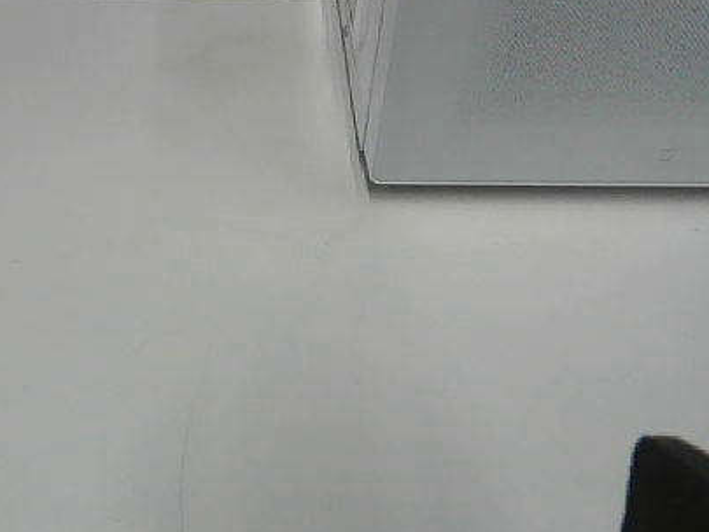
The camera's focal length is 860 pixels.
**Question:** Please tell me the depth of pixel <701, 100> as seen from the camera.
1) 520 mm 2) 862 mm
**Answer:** 1

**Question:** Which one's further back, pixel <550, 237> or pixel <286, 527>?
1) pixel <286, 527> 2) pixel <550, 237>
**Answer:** 2

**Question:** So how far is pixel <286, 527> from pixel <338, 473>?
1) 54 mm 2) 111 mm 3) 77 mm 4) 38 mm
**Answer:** 4

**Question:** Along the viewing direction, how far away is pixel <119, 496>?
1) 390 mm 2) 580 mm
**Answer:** 1

